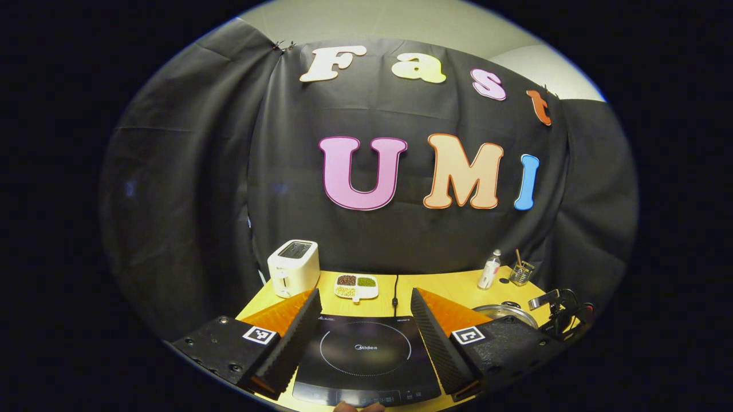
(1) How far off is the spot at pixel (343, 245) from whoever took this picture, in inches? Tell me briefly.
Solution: The spot at pixel (343, 245) sits 27.8 in from the camera.
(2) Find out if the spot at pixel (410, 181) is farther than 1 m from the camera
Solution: no
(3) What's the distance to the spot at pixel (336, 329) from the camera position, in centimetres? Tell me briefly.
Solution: The spot at pixel (336, 329) lies at roughly 34.8 cm from the camera.
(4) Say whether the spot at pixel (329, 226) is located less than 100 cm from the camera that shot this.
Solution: yes
